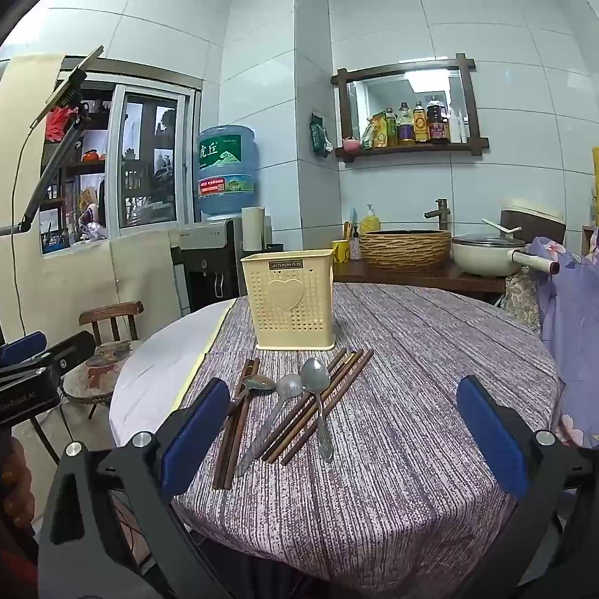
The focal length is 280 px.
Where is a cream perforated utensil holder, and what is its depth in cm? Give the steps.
Location: (289, 285)
Edge pixels: (249, 301), (332, 299)
Apparent span = √((332 − 249)² + (301 − 299)²) = 83 px
True span ≈ 13.4 cm
Distance from the camera = focal length × true span ÷ apparent span = 280 × 13.4 ÷ 83 = 45.2 cm
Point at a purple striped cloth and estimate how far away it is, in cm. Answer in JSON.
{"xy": [406, 508], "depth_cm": 16.8}
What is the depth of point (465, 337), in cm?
46.0
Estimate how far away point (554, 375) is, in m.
0.305
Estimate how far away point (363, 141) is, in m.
1.247
